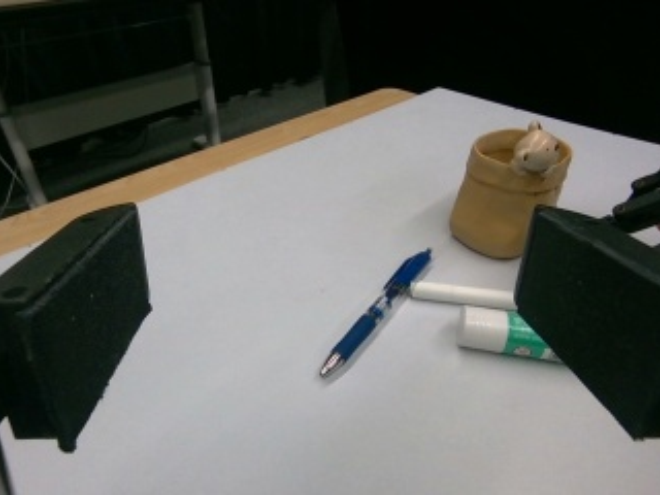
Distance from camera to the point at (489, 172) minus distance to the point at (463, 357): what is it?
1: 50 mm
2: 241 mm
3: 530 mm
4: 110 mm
1
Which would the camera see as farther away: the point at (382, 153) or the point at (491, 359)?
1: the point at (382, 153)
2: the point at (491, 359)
1
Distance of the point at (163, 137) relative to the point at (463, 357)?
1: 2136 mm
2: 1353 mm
1
